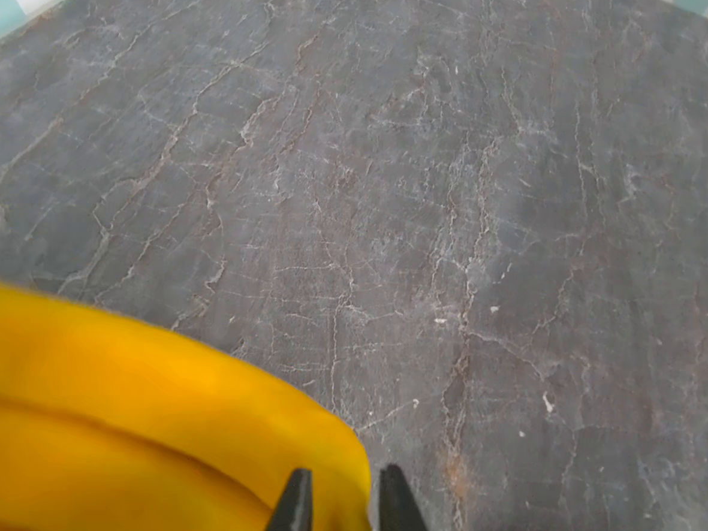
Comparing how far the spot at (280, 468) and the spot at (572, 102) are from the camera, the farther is the spot at (572, 102).
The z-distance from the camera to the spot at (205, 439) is 145 mm.
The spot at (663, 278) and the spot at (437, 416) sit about 155 mm from each other.
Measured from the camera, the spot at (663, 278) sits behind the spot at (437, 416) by 47 mm.
